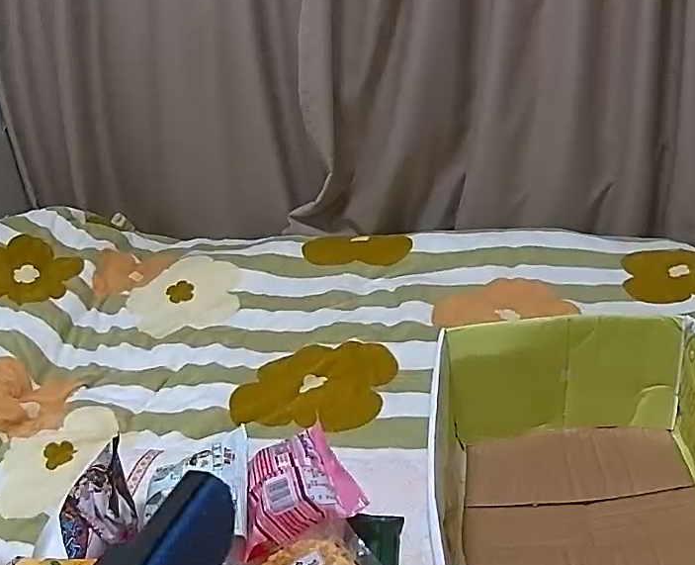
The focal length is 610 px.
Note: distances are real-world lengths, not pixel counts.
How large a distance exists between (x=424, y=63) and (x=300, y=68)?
0.941 ft

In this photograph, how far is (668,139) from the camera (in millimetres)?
1316

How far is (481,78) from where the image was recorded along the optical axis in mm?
1350

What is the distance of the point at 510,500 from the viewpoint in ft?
1.52

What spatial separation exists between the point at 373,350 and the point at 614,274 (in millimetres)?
532

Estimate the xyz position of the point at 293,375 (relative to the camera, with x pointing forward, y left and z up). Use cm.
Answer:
(95.9, 8.9, -14.6)

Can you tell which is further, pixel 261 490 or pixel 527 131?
pixel 527 131

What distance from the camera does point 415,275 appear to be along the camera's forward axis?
3.974 feet

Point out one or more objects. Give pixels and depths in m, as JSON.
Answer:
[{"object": "box", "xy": [582, 511], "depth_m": 0.439}]

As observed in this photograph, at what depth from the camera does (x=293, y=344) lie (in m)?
1.04

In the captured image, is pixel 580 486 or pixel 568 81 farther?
pixel 568 81

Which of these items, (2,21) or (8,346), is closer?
(8,346)

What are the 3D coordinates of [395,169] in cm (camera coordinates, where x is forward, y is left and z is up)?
(146.6, -11.4, 27.5)

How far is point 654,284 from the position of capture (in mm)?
1092

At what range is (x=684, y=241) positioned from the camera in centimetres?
138.4

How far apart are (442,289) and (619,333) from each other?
0.65 metres

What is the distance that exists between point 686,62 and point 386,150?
756 mm

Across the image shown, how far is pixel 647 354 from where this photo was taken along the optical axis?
1.654 ft
